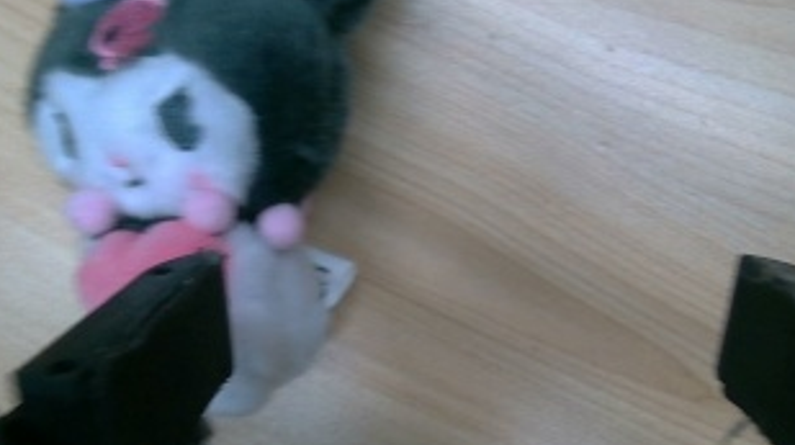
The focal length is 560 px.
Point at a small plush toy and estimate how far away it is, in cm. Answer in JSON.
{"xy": [186, 101], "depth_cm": 10.8}
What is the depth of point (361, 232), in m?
0.16
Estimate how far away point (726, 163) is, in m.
0.16
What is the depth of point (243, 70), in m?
0.11
